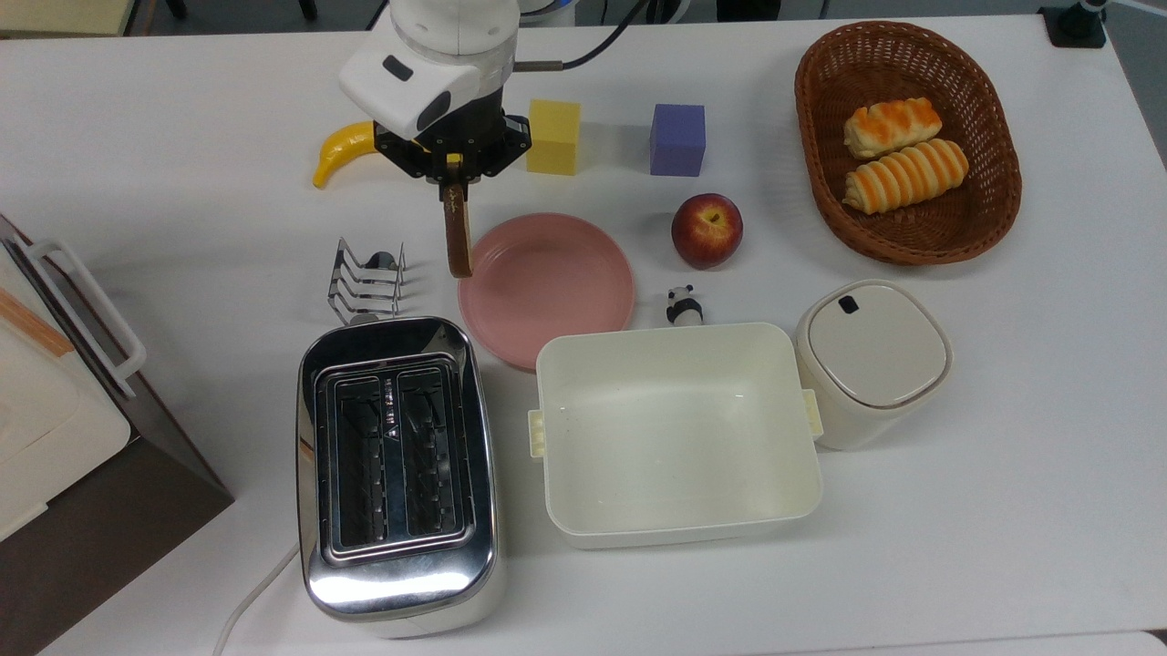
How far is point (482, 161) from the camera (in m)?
0.717
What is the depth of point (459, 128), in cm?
61.8
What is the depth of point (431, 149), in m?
0.667
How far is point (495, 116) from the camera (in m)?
0.634
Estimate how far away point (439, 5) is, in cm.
50.1
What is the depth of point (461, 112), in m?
0.603
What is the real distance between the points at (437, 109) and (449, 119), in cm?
5.1
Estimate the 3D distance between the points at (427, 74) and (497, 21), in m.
0.058
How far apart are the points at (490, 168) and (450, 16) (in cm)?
21.0
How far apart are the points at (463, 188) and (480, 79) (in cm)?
18.2
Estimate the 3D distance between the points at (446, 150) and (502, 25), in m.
0.159
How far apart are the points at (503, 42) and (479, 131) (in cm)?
9.5
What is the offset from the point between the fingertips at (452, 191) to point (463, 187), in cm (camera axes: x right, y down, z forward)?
1.4, 0.0, -2.4
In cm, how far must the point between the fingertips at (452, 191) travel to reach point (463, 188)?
2.7
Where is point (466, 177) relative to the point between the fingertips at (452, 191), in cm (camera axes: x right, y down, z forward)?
1.9, -0.6, -4.2
